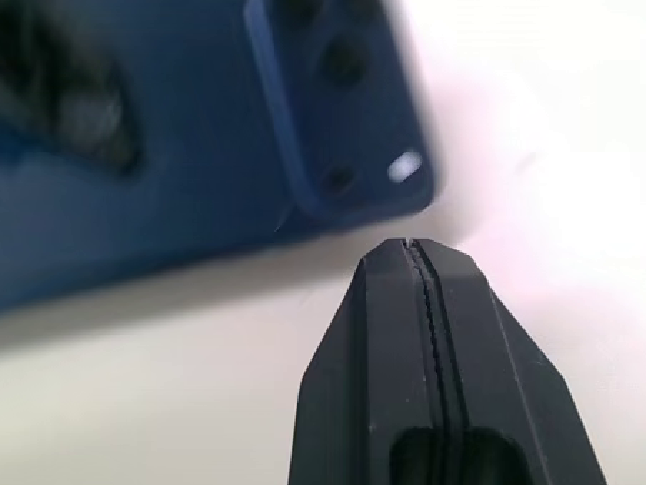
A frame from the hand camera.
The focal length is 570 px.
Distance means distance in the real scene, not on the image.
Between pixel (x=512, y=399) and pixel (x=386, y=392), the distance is 14mm.
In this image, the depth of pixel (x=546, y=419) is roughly 61mm.
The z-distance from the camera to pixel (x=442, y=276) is 76mm.
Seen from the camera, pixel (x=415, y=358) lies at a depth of 65mm.
